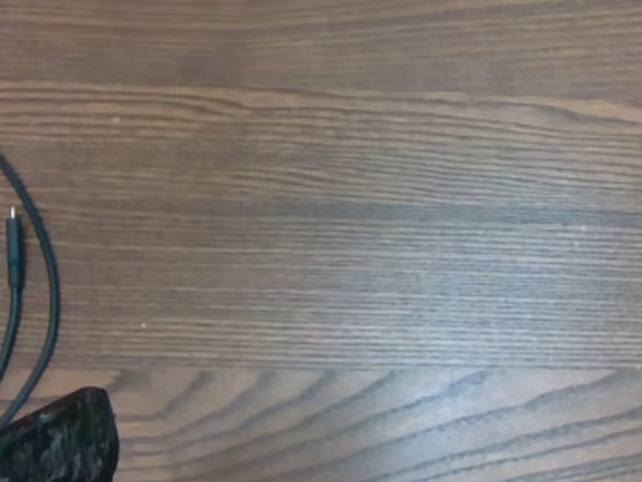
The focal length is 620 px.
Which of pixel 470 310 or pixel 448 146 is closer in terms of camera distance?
pixel 470 310

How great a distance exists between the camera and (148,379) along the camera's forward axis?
1.078 ft

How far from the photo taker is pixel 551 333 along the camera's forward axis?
0.320 metres

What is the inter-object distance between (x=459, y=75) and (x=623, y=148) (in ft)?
0.358

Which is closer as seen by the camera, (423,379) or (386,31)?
(423,379)

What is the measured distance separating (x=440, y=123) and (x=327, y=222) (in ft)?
0.295

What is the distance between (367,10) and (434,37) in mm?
46

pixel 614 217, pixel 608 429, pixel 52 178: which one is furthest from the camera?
pixel 52 178

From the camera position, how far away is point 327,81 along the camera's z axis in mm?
372

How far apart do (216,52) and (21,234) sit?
0.479 feet

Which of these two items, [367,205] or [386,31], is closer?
[367,205]

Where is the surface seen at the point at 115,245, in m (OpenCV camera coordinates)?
(-0.106, 0.002, 0.351)

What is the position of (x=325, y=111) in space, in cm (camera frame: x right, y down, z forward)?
(0.4, -7.6, 36.7)

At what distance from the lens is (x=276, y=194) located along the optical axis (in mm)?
353

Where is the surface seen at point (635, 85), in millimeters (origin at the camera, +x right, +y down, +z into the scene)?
(197, -98, 359)

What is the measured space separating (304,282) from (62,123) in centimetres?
16.6

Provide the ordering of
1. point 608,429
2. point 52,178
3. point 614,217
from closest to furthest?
point 608,429, point 614,217, point 52,178

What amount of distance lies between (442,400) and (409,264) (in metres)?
0.073

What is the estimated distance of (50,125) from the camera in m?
0.375

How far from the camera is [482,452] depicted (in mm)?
306

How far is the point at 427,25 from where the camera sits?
0.380 m

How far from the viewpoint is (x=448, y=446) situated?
12.11 inches

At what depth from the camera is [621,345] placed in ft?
1.032
